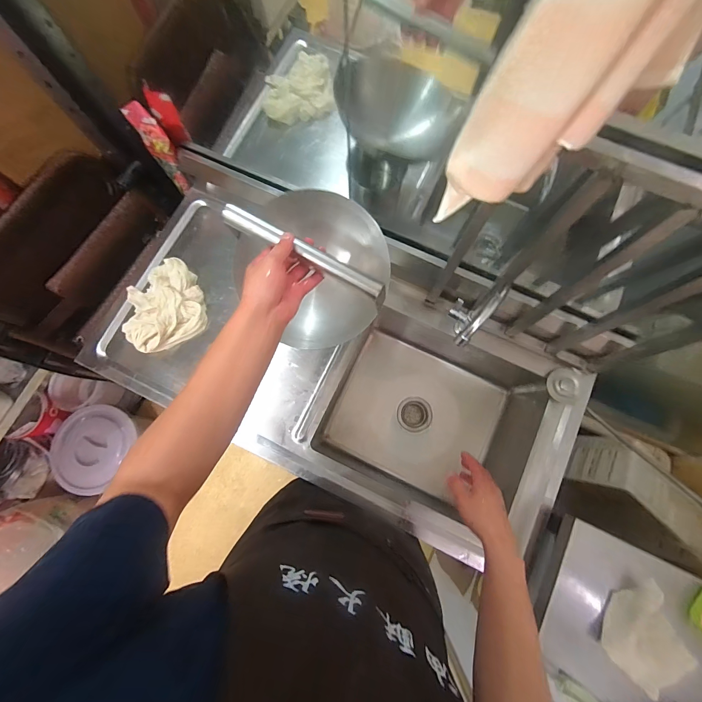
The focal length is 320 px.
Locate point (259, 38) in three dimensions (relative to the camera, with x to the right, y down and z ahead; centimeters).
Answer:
(-32.2, -110.1, 114.5)

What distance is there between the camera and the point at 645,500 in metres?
0.869

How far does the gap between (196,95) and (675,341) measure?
148.6 cm

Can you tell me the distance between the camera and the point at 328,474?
77.0 cm

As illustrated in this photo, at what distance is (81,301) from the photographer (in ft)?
3.358

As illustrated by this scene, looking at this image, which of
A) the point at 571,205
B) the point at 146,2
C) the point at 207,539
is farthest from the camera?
the point at 207,539

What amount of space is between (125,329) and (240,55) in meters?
1.044

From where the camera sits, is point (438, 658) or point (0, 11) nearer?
point (438, 658)

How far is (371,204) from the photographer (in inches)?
34.59

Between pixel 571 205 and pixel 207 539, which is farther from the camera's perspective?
pixel 207 539

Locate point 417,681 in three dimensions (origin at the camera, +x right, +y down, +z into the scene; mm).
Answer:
(62, 309, 303)

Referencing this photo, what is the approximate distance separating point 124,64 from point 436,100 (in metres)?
0.842

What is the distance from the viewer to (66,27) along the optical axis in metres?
0.743

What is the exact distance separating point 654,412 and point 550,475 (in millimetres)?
830

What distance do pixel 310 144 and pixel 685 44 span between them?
87.4cm

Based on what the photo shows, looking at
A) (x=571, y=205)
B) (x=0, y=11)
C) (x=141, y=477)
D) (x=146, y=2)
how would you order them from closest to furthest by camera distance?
(x=141, y=477) < (x=571, y=205) < (x=0, y=11) < (x=146, y=2)

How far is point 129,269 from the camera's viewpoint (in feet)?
3.554

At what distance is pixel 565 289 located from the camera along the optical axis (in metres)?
0.605

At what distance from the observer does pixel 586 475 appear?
37.58 inches

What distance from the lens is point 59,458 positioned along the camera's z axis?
50.71 inches

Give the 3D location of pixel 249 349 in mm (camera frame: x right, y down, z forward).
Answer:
(-122, -2, 388)

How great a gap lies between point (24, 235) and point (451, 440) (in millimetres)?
1303

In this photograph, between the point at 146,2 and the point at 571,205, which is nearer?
the point at 571,205
